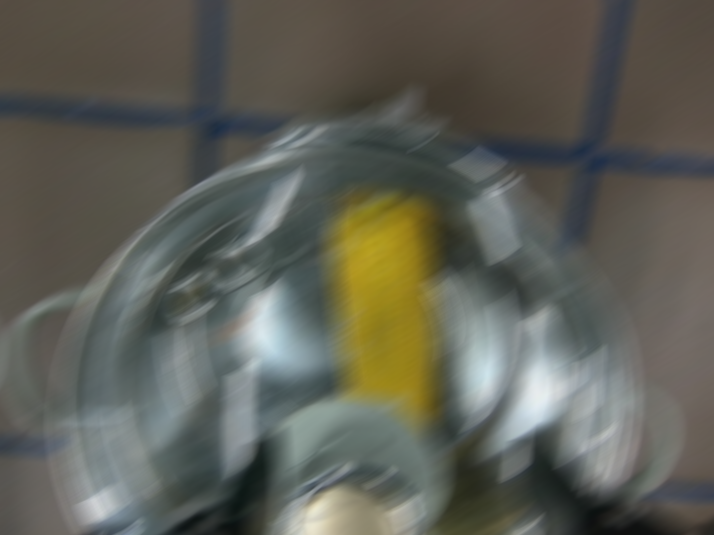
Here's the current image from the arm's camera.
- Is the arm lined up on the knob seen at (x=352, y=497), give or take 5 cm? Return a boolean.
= true
